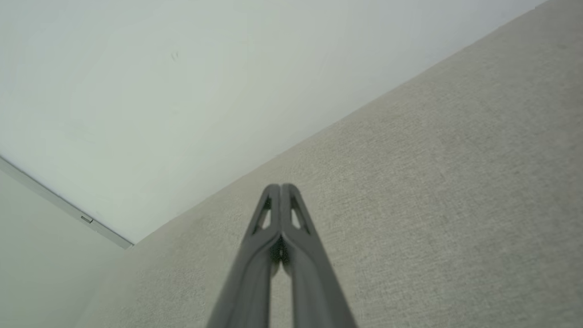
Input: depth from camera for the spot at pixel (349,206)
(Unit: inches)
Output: 11.5in or so.
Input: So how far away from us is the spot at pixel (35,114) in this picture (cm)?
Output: Depth: 71.5cm.
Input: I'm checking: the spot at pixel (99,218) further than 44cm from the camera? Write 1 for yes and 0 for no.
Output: 1
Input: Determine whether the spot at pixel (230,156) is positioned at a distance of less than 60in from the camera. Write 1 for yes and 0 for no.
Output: 1
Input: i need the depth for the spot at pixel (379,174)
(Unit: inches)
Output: The camera is 11.9in from the spot at pixel (379,174).
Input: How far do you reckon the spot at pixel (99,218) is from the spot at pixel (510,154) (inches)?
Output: Around 43.8in.
